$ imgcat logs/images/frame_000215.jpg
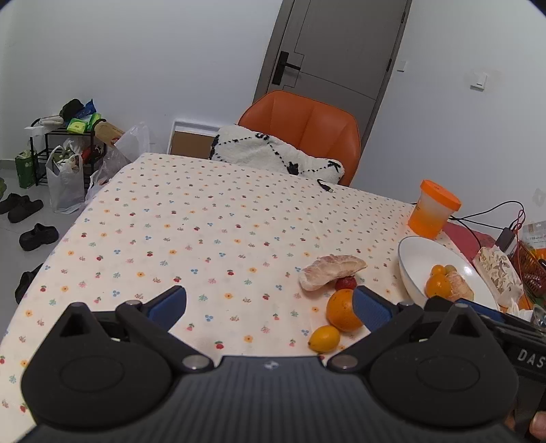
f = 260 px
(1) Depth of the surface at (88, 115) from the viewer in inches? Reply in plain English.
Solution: 48.5 inches, roughly.
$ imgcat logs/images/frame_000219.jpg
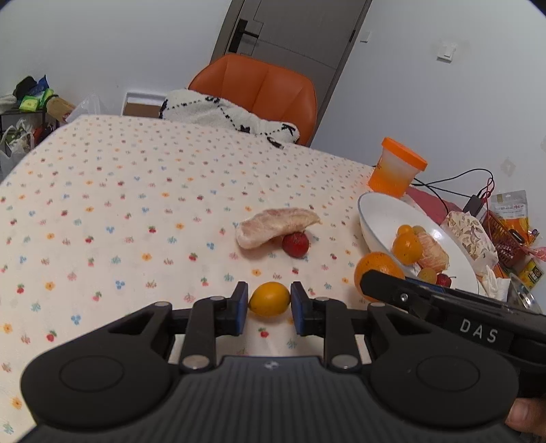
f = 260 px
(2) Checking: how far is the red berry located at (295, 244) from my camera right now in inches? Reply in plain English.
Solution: Depth: 8.8 inches.
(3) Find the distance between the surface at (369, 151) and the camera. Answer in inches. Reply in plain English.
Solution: 50.8 inches, roughly.
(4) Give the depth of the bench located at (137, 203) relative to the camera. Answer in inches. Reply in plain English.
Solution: Approximately 8.4 inches.
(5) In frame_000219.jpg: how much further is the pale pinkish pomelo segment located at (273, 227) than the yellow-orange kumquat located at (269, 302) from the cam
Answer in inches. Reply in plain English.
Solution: It's 2.8 inches deeper.
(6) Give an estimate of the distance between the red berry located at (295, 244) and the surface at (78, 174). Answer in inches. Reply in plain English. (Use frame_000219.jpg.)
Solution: roughly 9.5 inches
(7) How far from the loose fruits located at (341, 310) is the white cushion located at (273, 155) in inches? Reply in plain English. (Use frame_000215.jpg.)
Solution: Roughly 27.4 inches.
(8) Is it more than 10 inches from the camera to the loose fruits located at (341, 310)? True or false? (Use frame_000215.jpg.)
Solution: false
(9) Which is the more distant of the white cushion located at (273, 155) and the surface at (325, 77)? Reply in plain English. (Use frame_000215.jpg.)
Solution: The more distant is the surface at (325, 77).
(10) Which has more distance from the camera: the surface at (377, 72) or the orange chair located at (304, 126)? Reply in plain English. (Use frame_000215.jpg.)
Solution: The surface at (377, 72) sits farther back.
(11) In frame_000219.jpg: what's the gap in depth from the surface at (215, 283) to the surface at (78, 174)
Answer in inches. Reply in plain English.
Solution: It's 1.4 inches deeper.
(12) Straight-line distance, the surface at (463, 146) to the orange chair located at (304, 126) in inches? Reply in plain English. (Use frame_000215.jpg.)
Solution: approx 30.4 inches
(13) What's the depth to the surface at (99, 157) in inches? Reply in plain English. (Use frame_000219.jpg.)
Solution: It's 9.8 inches away.
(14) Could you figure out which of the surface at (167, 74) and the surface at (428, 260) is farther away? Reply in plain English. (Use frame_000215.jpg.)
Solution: The surface at (167, 74), it's more distant.
